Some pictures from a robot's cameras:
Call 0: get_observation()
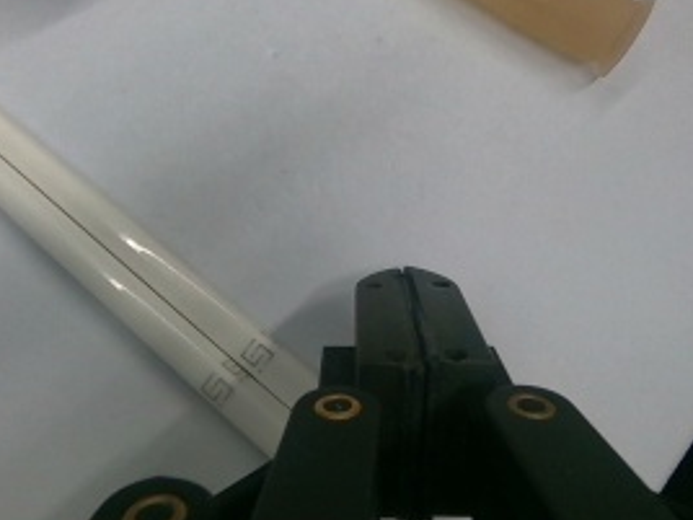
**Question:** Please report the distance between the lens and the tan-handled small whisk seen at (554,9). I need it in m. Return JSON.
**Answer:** {"result_m": 0.140}

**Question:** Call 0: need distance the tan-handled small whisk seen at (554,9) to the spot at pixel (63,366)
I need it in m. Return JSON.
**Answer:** {"result_m": 0.137}

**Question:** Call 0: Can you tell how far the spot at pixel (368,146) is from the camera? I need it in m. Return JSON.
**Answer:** {"result_m": 0.131}

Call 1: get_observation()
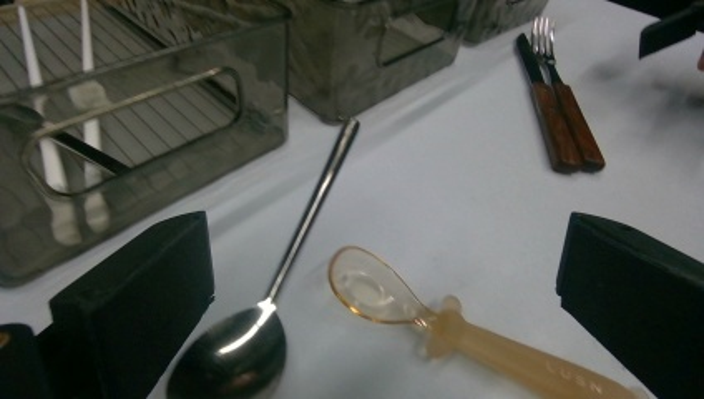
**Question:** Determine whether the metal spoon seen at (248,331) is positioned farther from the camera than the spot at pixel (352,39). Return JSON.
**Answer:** {"result": false}

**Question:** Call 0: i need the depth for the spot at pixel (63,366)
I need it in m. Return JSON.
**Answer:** {"result_m": 0.103}

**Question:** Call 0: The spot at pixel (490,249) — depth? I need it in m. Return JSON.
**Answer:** {"result_m": 0.127}

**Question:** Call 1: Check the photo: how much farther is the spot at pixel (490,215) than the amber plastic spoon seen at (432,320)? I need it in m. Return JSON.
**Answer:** {"result_m": 0.053}

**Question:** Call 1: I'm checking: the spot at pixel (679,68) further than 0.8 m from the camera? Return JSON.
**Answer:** {"result": false}

